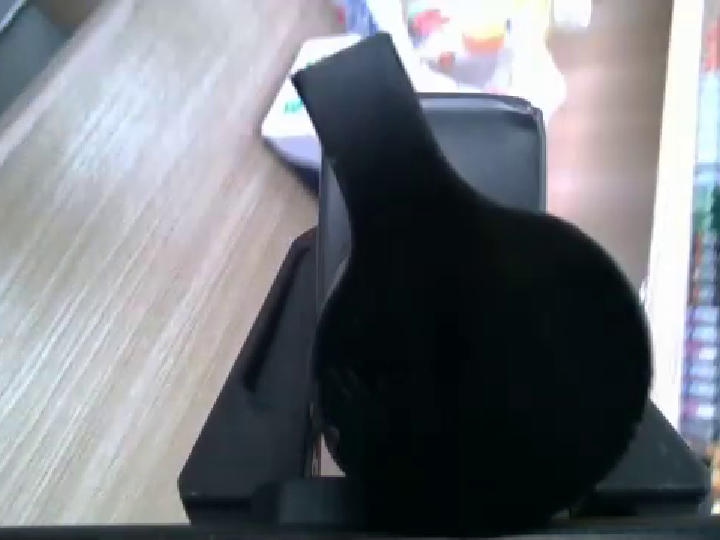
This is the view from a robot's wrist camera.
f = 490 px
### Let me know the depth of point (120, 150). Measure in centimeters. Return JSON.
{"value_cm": 27.2}

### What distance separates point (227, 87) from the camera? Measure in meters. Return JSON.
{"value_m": 0.331}

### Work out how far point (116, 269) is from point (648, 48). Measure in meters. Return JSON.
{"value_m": 0.581}

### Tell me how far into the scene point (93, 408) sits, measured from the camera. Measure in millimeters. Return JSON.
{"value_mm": 268}

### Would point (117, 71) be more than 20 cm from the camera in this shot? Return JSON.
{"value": true}

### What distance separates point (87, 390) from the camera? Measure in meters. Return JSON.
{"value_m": 0.265}

